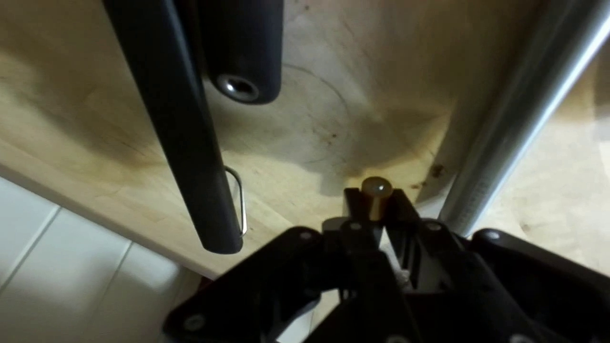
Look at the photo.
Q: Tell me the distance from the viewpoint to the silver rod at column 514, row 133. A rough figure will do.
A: ~13 centimetres.
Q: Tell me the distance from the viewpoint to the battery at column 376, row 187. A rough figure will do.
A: ~16 centimetres.
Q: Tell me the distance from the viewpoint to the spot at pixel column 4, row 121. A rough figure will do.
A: ~22 centimetres.
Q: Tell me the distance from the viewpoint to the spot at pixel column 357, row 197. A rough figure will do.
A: ~15 centimetres.
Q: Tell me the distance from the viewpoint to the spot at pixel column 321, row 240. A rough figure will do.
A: ~12 centimetres.
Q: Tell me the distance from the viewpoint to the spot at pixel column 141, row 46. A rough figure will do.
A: ~13 centimetres.
